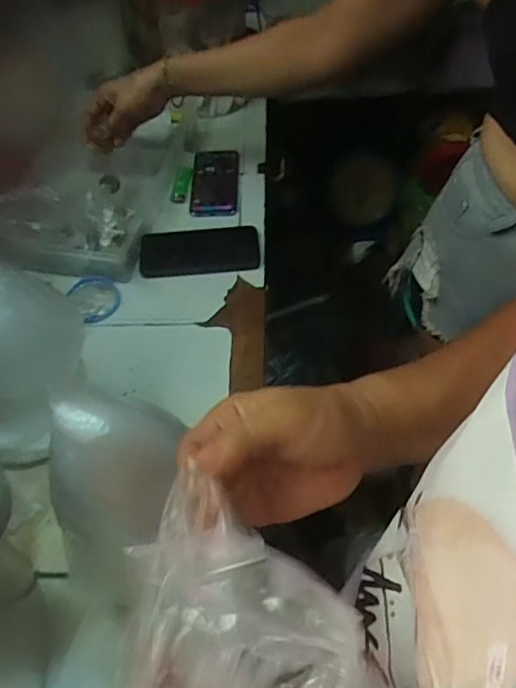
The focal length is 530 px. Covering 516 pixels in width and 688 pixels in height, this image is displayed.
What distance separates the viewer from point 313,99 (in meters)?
1.179

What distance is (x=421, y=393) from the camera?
336mm

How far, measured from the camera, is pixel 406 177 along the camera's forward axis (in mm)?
1353

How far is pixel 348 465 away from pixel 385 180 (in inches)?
47.09

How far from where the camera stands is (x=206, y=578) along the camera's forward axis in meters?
0.223

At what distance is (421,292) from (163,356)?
395 mm

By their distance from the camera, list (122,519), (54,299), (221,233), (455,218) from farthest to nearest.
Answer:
(221,233), (455,218), (54,299), (122,519)

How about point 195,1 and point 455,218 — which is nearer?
point 455,218

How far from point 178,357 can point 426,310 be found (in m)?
0.382

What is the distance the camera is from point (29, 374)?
1.521ft

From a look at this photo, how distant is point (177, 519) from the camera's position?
0.255 metres

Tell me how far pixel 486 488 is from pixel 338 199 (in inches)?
51.10

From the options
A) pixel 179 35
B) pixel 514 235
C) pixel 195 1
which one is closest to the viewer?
pixel 514 235

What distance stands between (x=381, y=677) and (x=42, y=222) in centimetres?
62.5

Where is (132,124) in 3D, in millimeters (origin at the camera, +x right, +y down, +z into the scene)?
(-180, -316, 767)

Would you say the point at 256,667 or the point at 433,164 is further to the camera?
the point at 433,164

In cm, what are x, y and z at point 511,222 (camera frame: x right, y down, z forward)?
(29.5, -14.2, 62.1)

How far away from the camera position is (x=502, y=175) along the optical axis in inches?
23.64

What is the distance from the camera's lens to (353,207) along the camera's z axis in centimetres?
144.8

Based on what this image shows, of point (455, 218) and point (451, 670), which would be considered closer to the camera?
point (451, 670)

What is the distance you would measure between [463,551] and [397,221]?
137.1 cm

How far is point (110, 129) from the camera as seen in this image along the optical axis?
75.8 cm

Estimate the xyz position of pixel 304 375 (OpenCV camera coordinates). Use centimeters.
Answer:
(9.9, 6.7, 113.1)
